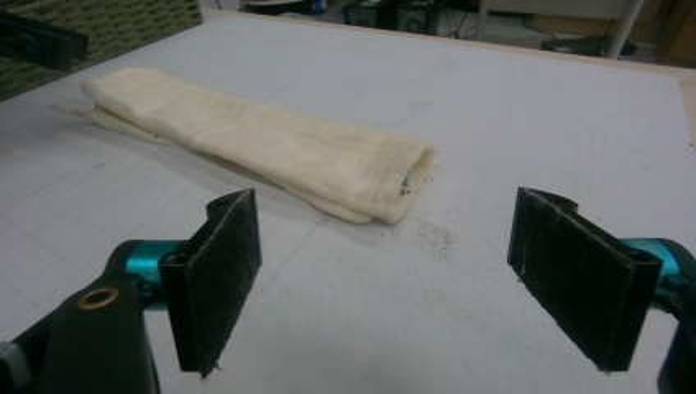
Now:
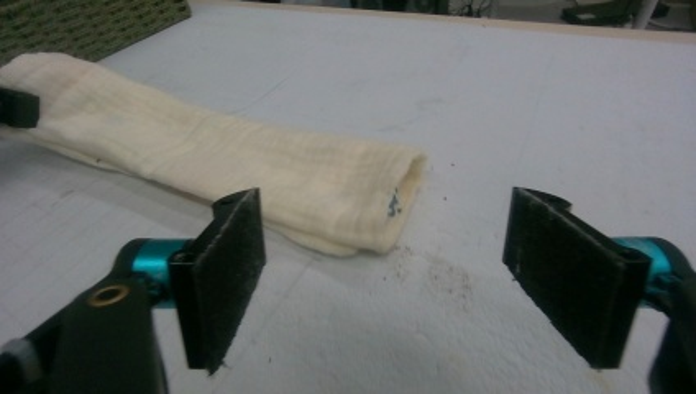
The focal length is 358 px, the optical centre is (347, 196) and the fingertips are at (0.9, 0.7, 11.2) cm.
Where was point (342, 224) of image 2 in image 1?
[361, 196]
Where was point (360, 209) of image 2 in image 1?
[377, 185]
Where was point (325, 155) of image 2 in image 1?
[350, 141]
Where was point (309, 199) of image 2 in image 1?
[335, 174]
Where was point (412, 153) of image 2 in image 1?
[424, 145]
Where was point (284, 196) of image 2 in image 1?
[315, 169]
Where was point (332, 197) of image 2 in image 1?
[354, 175]
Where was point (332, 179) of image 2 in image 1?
[355, 161]
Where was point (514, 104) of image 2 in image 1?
[492, 110]
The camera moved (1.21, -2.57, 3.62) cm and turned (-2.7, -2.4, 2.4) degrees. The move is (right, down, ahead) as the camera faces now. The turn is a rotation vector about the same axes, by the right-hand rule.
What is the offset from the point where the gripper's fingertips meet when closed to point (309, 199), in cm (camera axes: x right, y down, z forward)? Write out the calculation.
Same point in image 1: (335, 174)
Lens distortion: small
Corrected for the turn = (335, 174) rotated by (2.7, 2.4, -2.4) degrees = (349, 157)
Parallax in y = 157 - 199 = -42 px
Pixels from centre = 157 - 196 = -39 px
Depth = (focal length * move down - pixels from centre * move ahead) / parallax = (358 * (-2.57) - (-39) * 3.62) / (-42) = (-920.06 - (-141.18)) / (-42) = -778.88 / (-42) = 18.5 cm
Right of the camera = (x - centre x) * depth / focal length = (309 - 347) * 18.5 / 358 = -2.0 cm
Down from the camera = (y - centre y) * depth / focal length = (199 - 196) * 18.5 / 358 = 0.2 cm
From the fingertips = (right, down, depth) - fingertips = (-2.0, 0.2, 18.5) - (0.9, 0.7, 11.2) = (-2.9, -0.5, 7.3) cm
Would the fingertips close on that exact spot? no
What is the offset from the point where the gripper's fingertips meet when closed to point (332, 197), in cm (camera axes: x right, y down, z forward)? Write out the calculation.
Same point in image 1: (354, 175)
Lens distortion: small
Corrected for the turn = (354, 175) rotated by (2.7, 2.4, -2.4) degrees = (368, 157)
Parallax in y = 157 - 197 = -40 px
Pixels from centre = 157 - 196 = -39 px
Depth = (focal length * move down - pixels from centre * move ahead) / parallax = (358 * (-2.57) - (-39) * 3.62) / (-40) = (-920.06 - (-141.18)) / (-40) = -778.88 / (-40) = 19.5 cm
Right of the camera = (x - centre x) * depth / focal length = (332 - 347) * 19.5 / 358 = -0.8 cm
Down from the camera = (y - centre y) * depth / focal length = (197 - 196) * 19.5 / 358 = 0.1 cm
From the fingertips = (right, down, depth) - fingertips = (-0.8, 0.1, 19.5) - (0.9, 0.7, 11.2) = (-1.7, -0.6, 8.3) cm
Would the fingertips close on that exact spot? no
